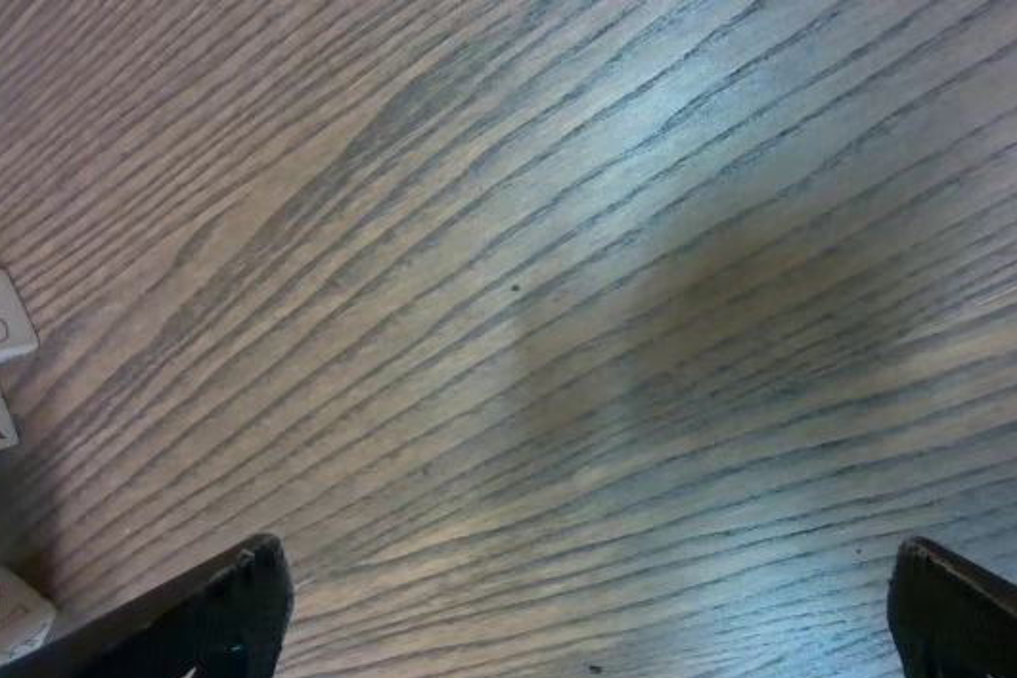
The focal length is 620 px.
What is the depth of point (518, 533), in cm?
19.0
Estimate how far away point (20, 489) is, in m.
0.236
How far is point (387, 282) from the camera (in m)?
0.182
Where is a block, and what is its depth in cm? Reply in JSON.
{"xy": [14, 332], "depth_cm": 21.2}
